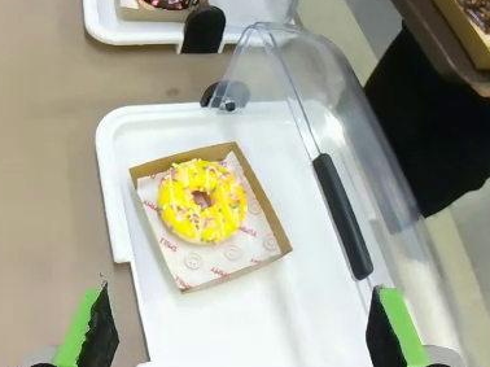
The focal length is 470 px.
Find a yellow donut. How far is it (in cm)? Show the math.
Location: (209, 222)
Edges: (158, 201), (245, 201)
Size in pixels = 245 - 158 = 87 px
Physical size ≈ 9.1 cm
Depth = focal length · physical size / size in pixels = 470 · 9.1 / 87 = 49.2 cm
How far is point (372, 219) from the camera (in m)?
0.338
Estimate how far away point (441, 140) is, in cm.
70.4
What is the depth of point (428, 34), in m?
0.436
